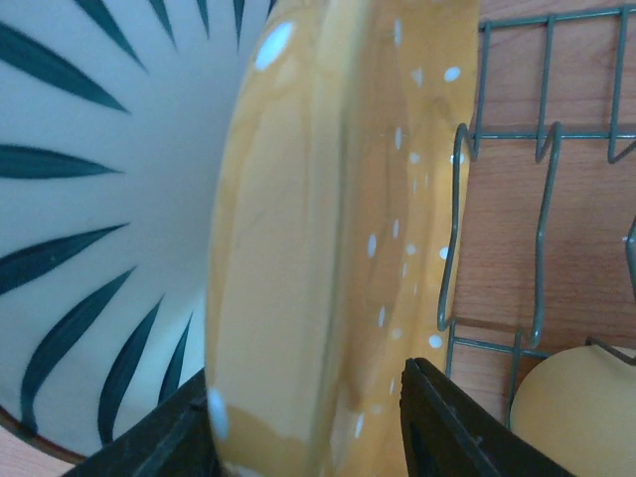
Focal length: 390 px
Are my finger tips less than 13 cm off from the rack @ 549,138? Write 1 for yes and 0 for no.
=> 0
